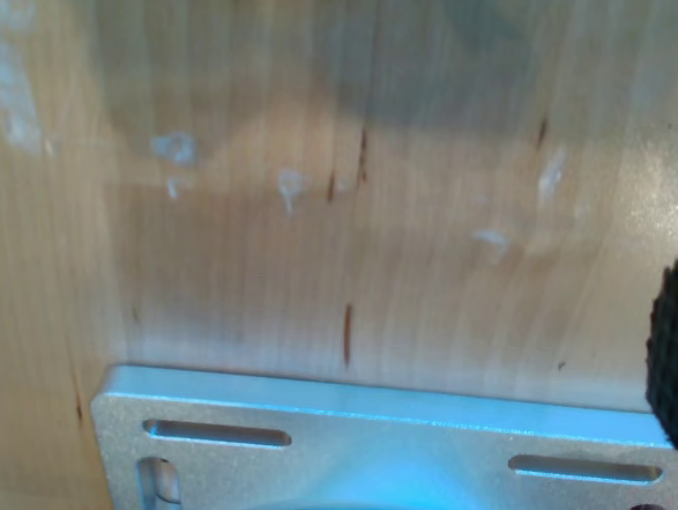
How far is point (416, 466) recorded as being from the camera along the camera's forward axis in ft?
0.520

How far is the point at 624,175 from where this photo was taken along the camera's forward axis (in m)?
0.118

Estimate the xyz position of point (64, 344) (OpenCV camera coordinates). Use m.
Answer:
(-0.059, 0.019, 0.152)

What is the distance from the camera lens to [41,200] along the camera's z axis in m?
0.130

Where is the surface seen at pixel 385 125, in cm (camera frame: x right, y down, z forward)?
(0.8, -2.1, 11.6)

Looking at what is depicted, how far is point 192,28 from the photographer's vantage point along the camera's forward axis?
0.109 m

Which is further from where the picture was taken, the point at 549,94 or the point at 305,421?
the point at 305,421

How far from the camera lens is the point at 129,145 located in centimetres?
12.2

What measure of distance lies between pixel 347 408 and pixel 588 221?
0.207ft

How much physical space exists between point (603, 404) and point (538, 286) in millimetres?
36

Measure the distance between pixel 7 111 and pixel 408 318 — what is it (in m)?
0.082

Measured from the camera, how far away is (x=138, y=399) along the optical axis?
5.97 inches

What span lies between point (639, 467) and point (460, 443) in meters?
0.041

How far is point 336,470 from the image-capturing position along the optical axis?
16.1cm

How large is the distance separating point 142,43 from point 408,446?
0.323 feet

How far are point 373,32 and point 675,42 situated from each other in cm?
4.4

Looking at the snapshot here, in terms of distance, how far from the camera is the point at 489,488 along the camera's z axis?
16.1 centimetres

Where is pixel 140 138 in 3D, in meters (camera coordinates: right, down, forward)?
(-0.034, -0.020, 0.121)

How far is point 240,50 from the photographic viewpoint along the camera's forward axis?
110 mm
